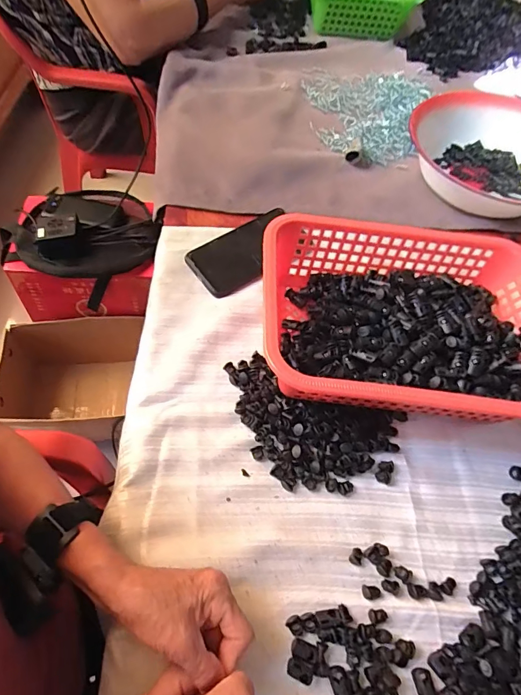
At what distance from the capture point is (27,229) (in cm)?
73.3

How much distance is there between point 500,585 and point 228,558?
0.238m

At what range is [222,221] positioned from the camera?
1.828 feet

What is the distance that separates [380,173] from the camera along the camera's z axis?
0.659 m

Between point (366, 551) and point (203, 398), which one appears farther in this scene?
point (203, 398)

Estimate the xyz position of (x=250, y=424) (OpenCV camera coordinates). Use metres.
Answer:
(-0.014, 0.080, 0.418)

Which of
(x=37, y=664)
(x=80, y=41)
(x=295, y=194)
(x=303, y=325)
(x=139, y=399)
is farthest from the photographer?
(x=80, y=41)

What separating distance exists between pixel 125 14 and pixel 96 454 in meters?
0.662

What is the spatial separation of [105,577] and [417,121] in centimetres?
69.4

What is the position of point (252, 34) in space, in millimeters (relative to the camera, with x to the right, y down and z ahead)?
(-25, -567, 777)

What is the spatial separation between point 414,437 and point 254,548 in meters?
0.201

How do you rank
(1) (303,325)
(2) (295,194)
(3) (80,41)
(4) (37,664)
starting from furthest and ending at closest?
(3) (80,41) → (2) (295,194) → (1) (303,325) → (4) (37,664)

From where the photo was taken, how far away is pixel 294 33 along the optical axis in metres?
0.832

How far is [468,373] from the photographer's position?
0.425 meters

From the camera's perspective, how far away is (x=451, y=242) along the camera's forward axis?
0.501 metres

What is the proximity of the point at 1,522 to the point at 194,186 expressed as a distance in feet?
1.567

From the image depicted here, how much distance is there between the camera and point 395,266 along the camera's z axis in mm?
512

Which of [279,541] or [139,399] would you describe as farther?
[139,399]

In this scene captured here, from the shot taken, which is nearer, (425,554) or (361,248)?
(425,554)

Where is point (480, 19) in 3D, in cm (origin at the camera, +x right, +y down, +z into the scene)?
(40.1, -61.4, 86.6)

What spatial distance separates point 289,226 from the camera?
0.463 metres

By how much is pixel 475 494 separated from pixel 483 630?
119 millimetres

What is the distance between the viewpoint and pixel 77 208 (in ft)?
2.492
